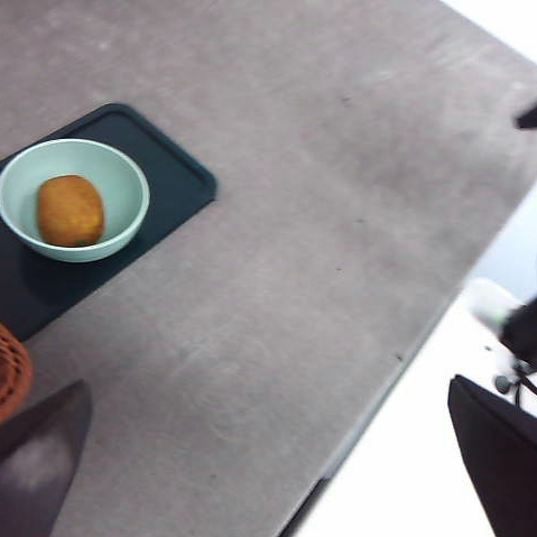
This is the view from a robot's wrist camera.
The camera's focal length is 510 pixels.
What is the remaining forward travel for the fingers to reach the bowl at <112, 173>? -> Still 38.4 cm.
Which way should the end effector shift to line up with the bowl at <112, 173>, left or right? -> Confirmed: left.
